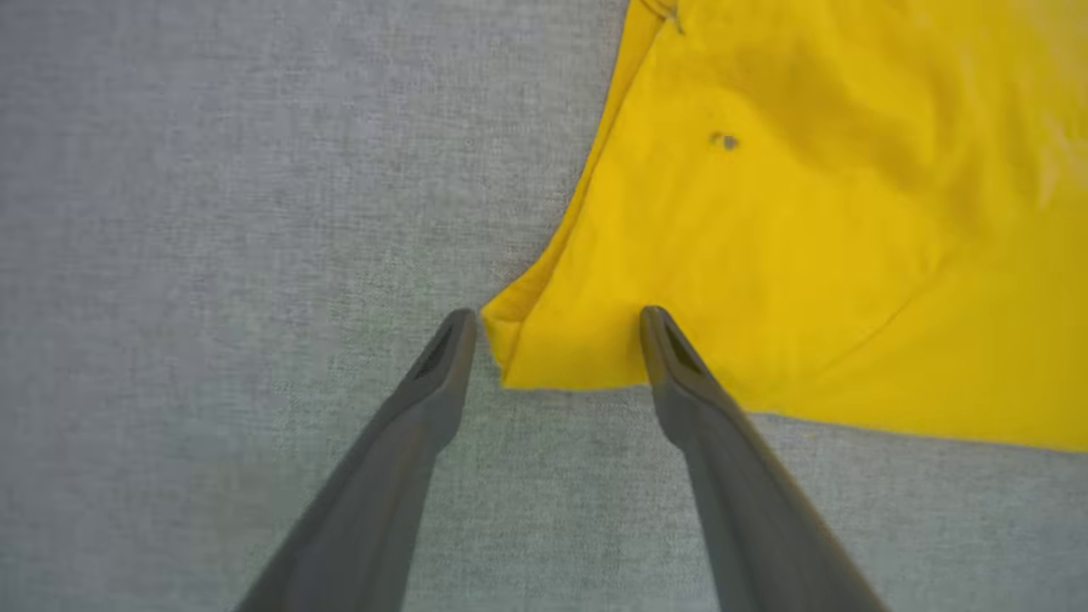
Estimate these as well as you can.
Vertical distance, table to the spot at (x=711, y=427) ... 1.9 inches
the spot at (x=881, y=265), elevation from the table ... 0.0 inches
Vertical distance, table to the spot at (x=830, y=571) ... 2.7 inches
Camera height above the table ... 4.6 inches
